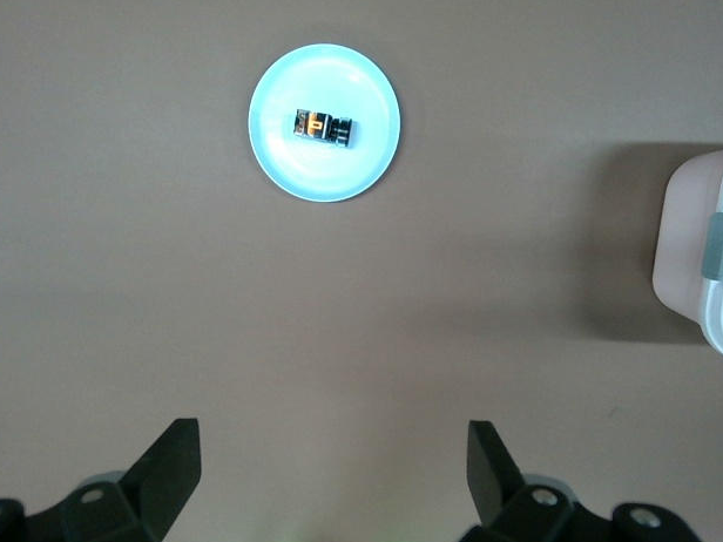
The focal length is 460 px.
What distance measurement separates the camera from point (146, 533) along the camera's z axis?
0.279 feet

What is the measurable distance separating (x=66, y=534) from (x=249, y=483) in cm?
63.3

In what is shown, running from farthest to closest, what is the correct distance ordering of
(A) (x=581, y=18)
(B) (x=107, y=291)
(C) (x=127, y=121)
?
(B) (x=107, y=291) > (C) (x=127, y=121) > (A) (x=581, y=18)

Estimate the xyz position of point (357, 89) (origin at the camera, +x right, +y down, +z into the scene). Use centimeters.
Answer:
(-0.5, -22.1, 55.5)

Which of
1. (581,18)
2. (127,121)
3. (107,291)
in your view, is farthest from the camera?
(107,291)

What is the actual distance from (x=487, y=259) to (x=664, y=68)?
30.8 centimetres

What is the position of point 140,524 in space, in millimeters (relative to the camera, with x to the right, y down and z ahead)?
(-43, 50, 88)

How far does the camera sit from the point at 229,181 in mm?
588

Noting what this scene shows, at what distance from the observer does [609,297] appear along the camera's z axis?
594 mm

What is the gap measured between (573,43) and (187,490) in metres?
0.610

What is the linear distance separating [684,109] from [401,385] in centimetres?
49.6

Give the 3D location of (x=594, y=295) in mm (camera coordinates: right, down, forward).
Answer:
(306, 32, 594)

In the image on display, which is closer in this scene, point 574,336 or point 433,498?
point 574,336

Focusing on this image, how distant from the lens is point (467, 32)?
0.544 metres

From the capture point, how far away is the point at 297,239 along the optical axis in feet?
1.960

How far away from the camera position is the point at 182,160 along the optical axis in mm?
585

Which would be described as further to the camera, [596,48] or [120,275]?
[120,275]

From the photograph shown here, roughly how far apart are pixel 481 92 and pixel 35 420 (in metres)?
0.770

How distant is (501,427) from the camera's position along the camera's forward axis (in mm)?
632

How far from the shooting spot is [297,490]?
0.663 m

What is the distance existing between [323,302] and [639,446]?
48.5cm

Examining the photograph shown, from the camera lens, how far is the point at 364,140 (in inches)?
22.27
